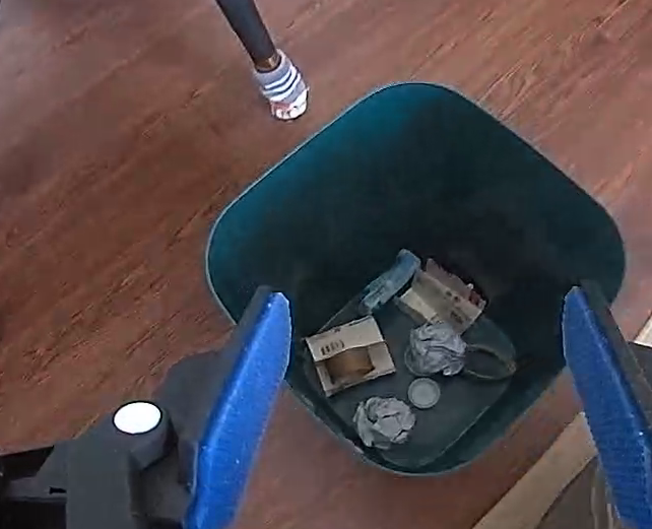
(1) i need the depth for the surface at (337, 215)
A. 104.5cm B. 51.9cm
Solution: B. 51.9cm
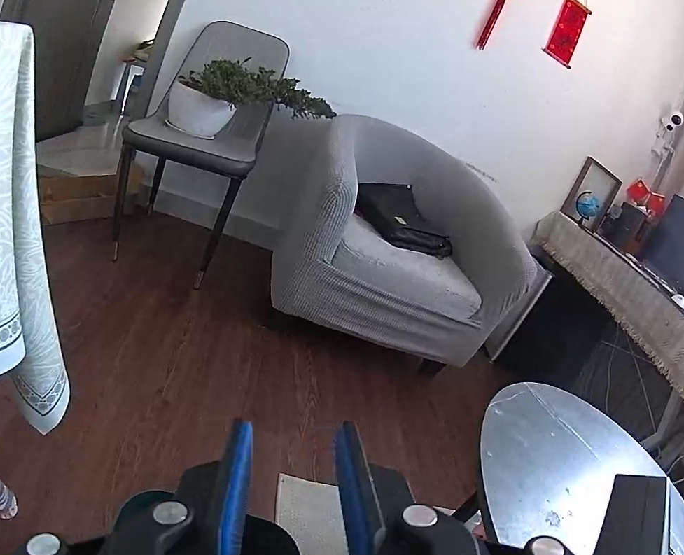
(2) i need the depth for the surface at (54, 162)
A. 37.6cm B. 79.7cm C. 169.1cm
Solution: C. 169.1cm
